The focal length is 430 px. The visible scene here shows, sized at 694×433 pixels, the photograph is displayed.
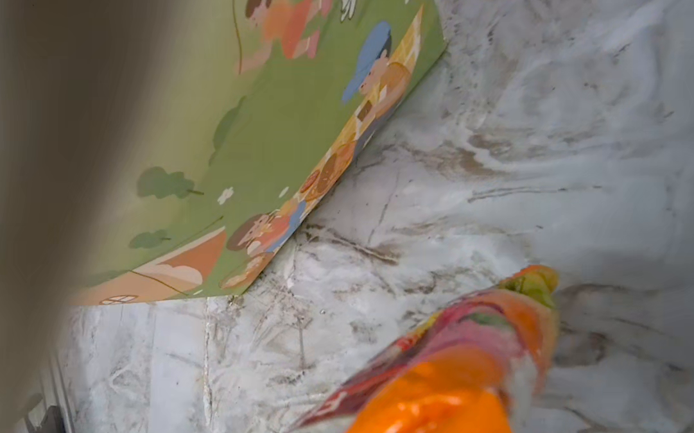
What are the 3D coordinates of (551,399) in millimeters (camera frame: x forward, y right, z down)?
(190, 79, 70)

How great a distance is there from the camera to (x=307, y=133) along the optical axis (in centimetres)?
22.1

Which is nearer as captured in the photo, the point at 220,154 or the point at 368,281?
the point at 220,154

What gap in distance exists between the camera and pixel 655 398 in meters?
0.175

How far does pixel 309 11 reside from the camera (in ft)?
0.569

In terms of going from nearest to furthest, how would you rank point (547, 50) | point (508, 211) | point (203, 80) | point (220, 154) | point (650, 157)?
point (203, 80) → point (220, 154) → point (650, 157) → point (508, 211) → point (547, 50)

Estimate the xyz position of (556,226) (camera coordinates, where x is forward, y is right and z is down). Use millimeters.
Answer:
(217, 88, 6)

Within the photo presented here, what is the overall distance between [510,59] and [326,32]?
11.8 cm

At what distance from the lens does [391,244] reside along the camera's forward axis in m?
0.260

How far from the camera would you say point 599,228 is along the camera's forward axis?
0.681 feet

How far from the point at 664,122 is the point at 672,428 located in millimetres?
111

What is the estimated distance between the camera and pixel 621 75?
0.751 feet

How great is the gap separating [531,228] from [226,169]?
141mm

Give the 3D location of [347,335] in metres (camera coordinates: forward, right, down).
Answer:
(0.253, -0.001, 0.065)

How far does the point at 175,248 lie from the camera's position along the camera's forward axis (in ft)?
0.653

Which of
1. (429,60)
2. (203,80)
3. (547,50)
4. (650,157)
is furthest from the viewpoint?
(429,60)

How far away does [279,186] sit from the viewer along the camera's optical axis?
23.2 centimetres

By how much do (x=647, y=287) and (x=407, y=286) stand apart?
95mm

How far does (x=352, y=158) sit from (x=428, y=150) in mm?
44

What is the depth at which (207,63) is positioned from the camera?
0.487ft

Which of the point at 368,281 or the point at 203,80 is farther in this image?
the point at 368,281

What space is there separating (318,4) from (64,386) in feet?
1.662

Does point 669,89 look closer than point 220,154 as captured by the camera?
No
